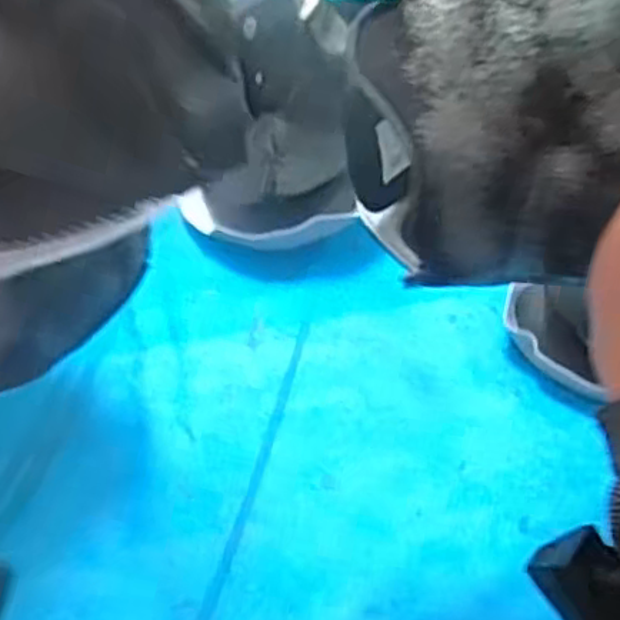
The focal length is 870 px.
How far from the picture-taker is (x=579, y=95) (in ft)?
1.088

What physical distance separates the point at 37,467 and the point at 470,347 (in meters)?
0.339

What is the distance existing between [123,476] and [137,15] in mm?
313

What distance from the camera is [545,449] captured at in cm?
60.4

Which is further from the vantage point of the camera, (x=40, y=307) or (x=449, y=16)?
(x=40, y=307)

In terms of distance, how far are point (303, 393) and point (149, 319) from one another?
15.0 cm

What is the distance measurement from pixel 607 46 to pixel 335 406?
37.2 centimetres

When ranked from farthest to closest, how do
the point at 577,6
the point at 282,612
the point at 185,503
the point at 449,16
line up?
the point at 185,503 > the point at 282,612 > the point at 449,16 > the point at 577,6

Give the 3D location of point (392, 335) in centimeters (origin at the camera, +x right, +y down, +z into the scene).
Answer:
(6.7, 2.1, 70.8)

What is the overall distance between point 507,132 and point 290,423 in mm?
339

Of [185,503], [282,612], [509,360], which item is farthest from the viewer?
[509,360]

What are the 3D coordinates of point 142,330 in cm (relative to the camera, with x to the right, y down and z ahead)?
(-13.4, 1.7, 70.2)

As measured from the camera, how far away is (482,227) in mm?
365

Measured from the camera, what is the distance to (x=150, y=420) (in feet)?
2.083

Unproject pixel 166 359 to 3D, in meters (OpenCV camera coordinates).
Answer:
(-0.112, 0.039, 0.680)

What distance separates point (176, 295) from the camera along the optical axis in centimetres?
74.1

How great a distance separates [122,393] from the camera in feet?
2.145

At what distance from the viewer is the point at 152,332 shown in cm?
70.2

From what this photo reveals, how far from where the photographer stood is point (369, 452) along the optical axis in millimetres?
611

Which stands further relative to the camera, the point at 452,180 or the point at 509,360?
the point at 509,360

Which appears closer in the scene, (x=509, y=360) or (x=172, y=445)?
(x=172, y=445)

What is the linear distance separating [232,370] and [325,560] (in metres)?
0.184

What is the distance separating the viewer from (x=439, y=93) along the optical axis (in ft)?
1.150
